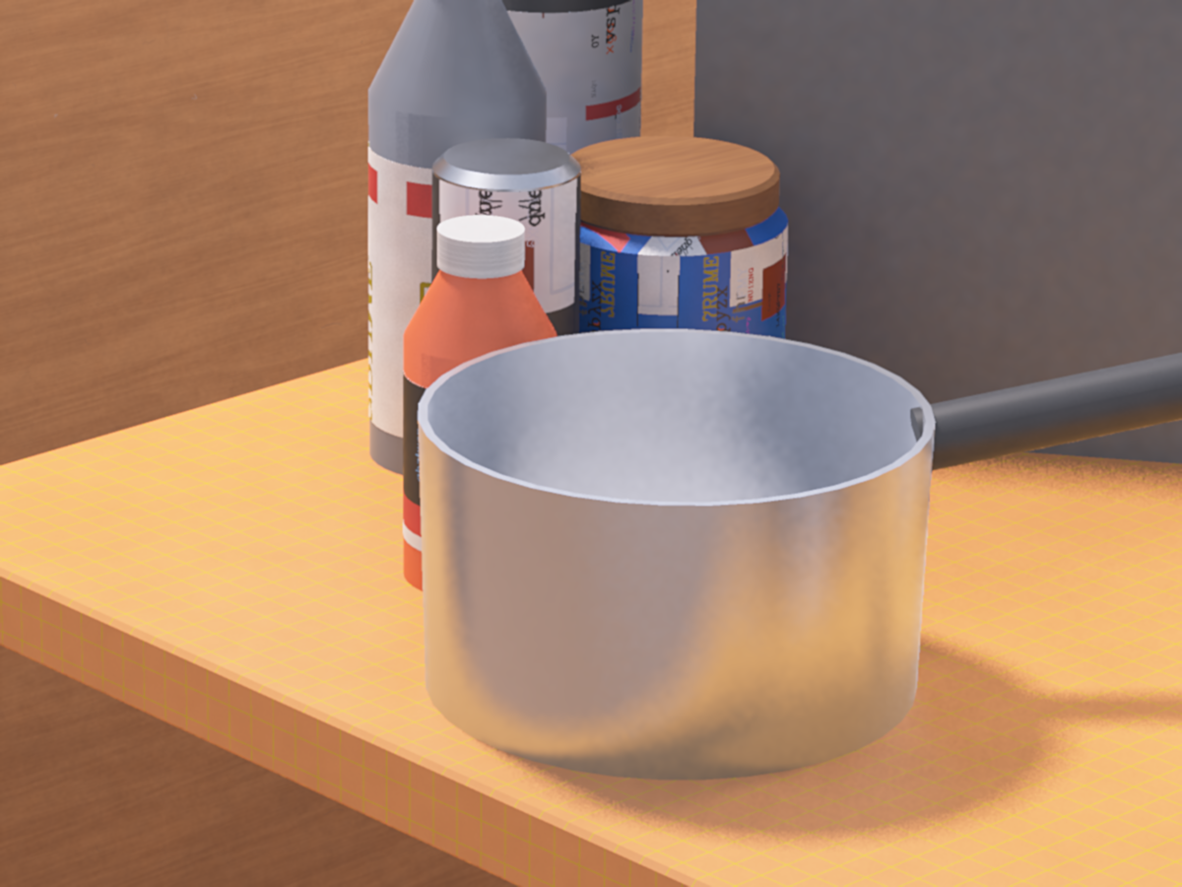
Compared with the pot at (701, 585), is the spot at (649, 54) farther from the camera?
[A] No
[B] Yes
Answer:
B
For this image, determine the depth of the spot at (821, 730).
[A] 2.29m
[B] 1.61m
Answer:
B
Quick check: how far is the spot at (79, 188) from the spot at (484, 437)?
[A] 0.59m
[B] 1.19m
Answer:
A
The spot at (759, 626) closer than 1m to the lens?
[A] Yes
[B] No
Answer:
B
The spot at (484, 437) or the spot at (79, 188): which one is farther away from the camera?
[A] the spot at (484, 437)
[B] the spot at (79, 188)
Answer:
B
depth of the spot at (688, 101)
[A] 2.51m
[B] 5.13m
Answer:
A
